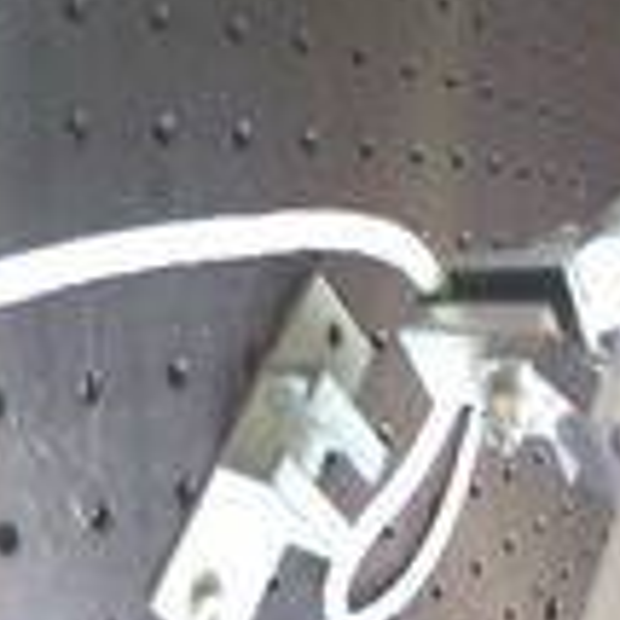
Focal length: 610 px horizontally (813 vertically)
Q: How far is the fixture located at x=286, y=431 from me, looking through this camera?
A: Looks like 17.4 centimetres.
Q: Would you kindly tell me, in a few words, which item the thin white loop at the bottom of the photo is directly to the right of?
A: The silver metal bracket
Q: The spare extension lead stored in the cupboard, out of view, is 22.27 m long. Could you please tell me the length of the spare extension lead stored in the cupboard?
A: The spare extension lead is 22.27 m long.
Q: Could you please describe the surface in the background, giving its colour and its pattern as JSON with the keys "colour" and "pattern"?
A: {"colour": "grey-brown", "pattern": "rows of small round holes"}
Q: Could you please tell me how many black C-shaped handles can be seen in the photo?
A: There are no black C-shaped handles in the photo.
